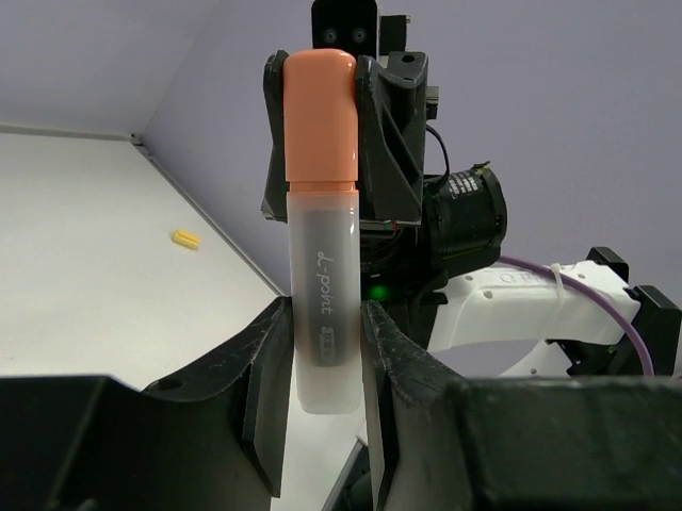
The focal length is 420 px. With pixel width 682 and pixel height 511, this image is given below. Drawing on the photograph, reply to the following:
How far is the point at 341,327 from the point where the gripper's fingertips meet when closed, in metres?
0.009

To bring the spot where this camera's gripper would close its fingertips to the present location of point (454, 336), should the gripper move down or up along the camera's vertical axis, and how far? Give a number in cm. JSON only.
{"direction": "down", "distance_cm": 4.4}

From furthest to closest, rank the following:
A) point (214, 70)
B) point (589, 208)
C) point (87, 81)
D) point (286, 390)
point (214, 70), point (87, 81), point (589, 208), point (286, 390)

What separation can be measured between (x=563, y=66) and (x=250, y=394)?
0.712 meters

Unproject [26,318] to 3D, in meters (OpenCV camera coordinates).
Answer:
(-0.337, 0.061, 0.437)

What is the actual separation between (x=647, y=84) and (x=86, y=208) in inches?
32.86

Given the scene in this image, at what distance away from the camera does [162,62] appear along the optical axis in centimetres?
79.0

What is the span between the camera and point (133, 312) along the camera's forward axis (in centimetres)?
53.7

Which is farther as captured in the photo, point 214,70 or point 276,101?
point 214,70

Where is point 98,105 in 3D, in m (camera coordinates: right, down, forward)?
(-0.450, -0.285, 0.756)

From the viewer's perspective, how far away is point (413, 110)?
205 mm

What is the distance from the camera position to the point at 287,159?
13.7 cm

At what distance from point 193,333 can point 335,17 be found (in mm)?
460

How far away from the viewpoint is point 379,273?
0.999 ft

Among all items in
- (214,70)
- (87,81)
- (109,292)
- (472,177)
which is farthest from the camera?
(214,70)

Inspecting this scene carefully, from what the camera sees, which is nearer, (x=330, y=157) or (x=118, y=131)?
(x=330, y=157)

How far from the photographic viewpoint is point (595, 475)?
29 mm

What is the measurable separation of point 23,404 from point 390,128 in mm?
168

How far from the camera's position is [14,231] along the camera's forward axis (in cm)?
50.5

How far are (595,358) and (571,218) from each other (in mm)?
338

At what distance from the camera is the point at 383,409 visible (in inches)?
2.77

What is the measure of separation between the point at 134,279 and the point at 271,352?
0.551 m

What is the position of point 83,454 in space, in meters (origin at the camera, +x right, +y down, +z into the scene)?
(-0.023, 0.017, 0.036)

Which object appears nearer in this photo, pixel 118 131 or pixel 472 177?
pixel 472 177

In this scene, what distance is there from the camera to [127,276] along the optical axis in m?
0.575

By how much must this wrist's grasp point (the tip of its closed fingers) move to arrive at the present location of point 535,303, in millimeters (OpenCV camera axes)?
(161, 18, 186)

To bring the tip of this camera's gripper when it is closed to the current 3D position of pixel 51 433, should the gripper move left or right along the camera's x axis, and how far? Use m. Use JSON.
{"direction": "left", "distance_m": 0.017}
